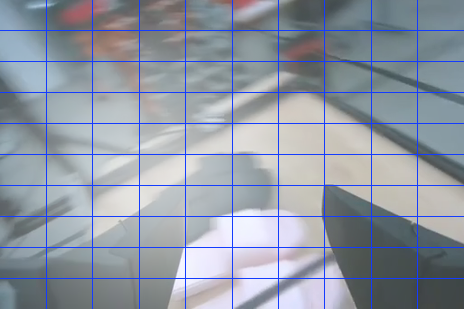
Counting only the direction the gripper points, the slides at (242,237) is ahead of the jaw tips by 262 millimeters.
